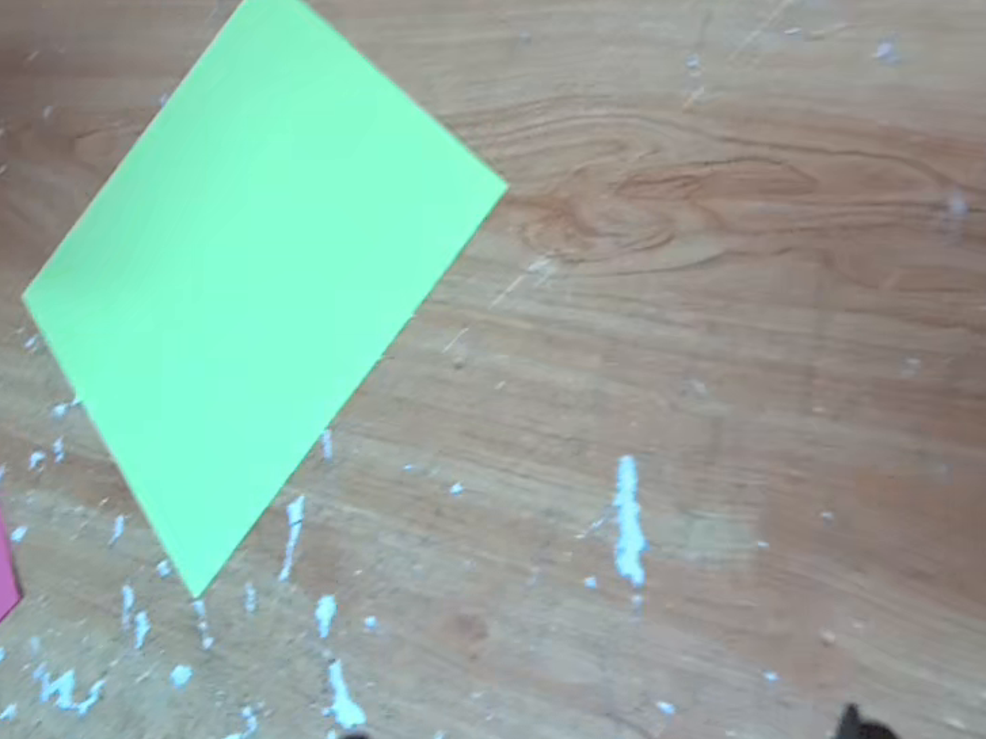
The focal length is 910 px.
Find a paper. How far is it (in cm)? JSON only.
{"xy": [290, 208], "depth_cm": 29.9}
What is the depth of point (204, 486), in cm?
27.7
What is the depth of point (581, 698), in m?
0.214
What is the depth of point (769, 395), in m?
0.218
